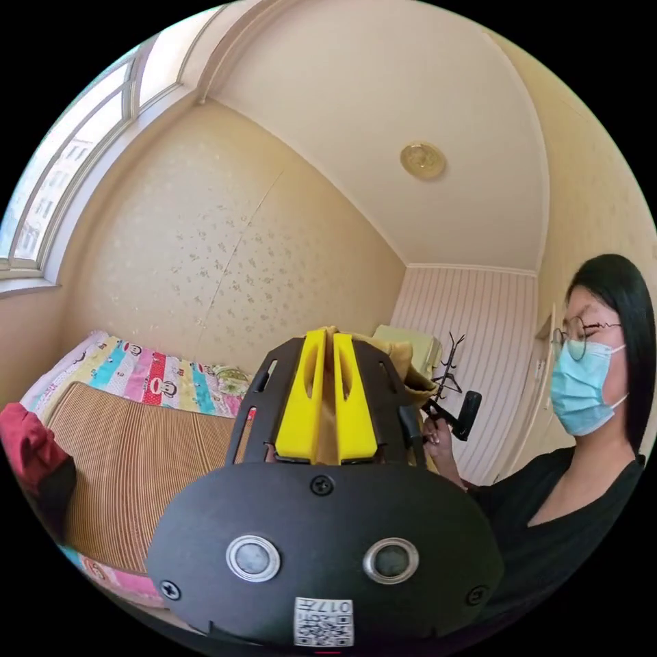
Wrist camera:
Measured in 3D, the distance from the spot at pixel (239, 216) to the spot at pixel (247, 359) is one hundred twenty-nine centimetres.
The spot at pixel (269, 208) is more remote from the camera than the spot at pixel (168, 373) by forty-six centimetres.
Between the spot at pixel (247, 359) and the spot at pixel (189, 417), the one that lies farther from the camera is the spot at pixel (247, 359).
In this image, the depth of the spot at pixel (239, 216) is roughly one hundred thirty-five centimetres.
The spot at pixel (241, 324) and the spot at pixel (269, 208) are one hundred eight centimetres apart.
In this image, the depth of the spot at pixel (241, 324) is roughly one hundred sixty-three centimetres.
